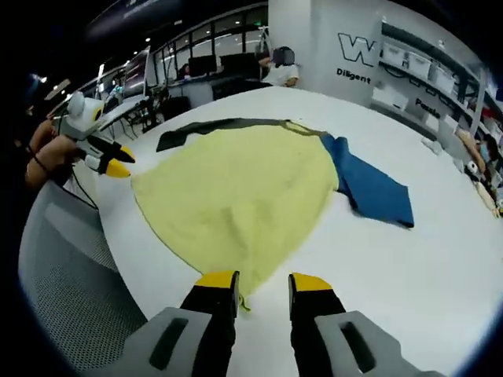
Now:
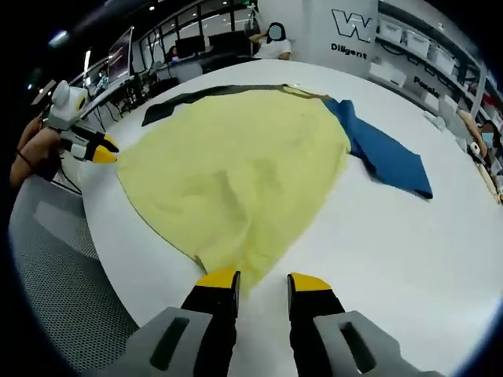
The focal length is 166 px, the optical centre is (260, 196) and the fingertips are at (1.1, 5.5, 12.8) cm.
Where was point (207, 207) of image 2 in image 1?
[215, 237]
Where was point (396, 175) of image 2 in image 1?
[379, 208]
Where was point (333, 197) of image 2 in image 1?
[316, 233]
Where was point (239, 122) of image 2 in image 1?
[244, 161]
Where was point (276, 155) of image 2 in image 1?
[273, 194]
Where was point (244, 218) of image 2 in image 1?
[244, 248]
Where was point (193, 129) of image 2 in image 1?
[204, 163]
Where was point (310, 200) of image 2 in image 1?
[296, 236]
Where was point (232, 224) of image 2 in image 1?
[235, 252]
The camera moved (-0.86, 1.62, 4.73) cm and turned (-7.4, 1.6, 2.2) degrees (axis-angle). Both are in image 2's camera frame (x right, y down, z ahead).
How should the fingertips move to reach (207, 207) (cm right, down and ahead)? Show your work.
Match in image 1: (215, 237)
Lens distortion: small
Without the rotation = (215, 237) rotated by (7.4, -1.6, -2.2) degrees = (212, 217)
Shift in y = 217 − 207 = 10 px
Pixels from centre = 217 − 196 = 21 px
Depth = (focal length × move down − pixels from centre × move ahead) / shift = (166 × 1.62 − 21 × 4.73) / 10 = (268.92 − 99.33) / 10 = 169.59 / 10 = 17.0 cm
Right of the camera ≈ -5.7 cm
Down from the camera ≈ 1.2 cm
Offset = (right, down, depth) − fingertips = (-5.7, 1.2, 17.0) − (1.1, 5.5, 12.8) = (-6.8, -4.3, 4.2) cm
Is that point where the fingertips would close? no
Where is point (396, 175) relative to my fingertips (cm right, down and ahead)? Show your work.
Match in image 1: (379, 208)
Lens distortion: too large to triangulate
Depth by eye ≈ 18.2 cm
Right of the camera ≈ 19.9 cm
Down from the camera ≈ -3.1 cm
Offset = (right, down, depth) − fingertips = (19.9, -3.1, 18.2) − (1.1, 5.5, 12.8) = (18.8, -8.6, 5.4) cm
Is that point where the fingertips would close? no
